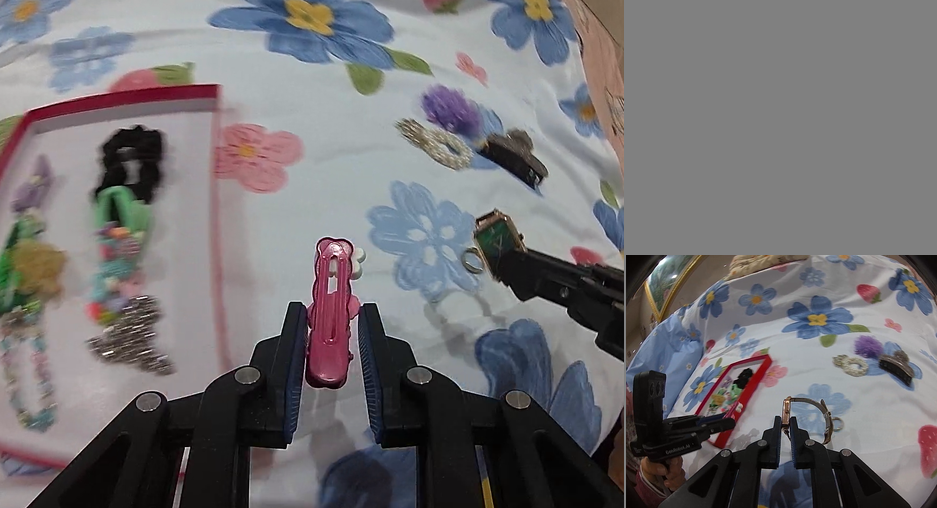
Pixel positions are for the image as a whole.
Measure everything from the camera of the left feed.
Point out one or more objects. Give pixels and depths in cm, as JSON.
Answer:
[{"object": "red-rimmed tray", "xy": [81, 104], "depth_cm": 23.1}, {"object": "pink hair clip", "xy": [329, 312], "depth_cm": 12.2}]

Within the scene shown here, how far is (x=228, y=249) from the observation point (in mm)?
212

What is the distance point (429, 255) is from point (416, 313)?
0.177ft

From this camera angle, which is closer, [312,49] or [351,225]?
[351,225]

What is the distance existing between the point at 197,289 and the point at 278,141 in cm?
14.7

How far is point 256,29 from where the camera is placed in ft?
1.14

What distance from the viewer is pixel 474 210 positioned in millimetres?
285

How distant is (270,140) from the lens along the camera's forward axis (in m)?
0.27

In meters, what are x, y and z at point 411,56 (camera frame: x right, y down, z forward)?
(0.151, -0.305, 0.427)

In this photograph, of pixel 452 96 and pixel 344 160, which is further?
pixel 452 96

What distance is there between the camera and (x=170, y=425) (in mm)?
69

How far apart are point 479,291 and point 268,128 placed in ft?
0.75

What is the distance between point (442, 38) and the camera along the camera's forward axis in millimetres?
478

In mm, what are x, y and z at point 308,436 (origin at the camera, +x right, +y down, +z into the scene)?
(-3, 96, 155)

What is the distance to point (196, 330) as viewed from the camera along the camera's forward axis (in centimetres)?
17.8

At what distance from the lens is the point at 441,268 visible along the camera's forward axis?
0.24 m

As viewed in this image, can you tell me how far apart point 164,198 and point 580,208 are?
1.700ft
